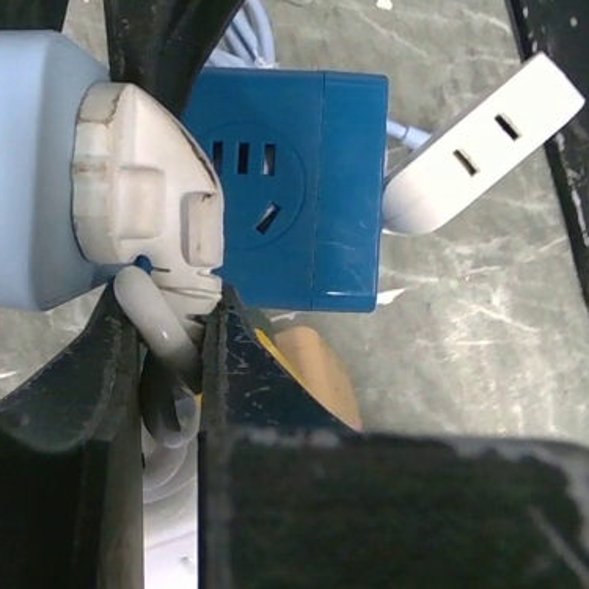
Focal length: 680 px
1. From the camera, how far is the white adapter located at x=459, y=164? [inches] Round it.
Looks like 6 in.
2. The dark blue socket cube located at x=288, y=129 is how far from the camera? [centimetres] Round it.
About 16 cm.
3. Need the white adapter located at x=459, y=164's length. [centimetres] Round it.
Somewhere around 5 cm.
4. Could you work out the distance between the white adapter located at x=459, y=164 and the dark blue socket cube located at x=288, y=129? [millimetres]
I'd say 40 mm.
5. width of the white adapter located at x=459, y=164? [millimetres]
16 mm or so.
